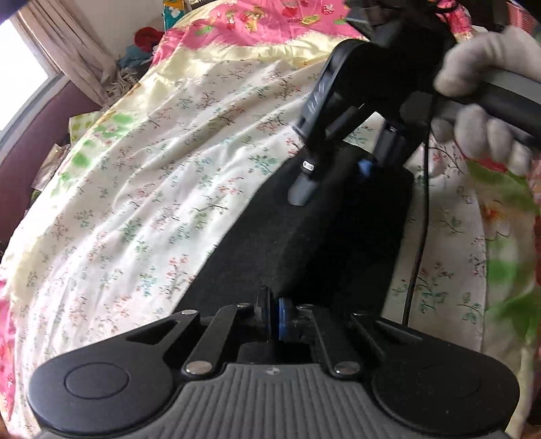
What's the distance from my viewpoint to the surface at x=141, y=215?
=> 36.4 cm.
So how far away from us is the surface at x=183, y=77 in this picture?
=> 63.9 cm.
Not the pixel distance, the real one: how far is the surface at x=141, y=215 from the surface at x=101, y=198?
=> 16.5 cm.
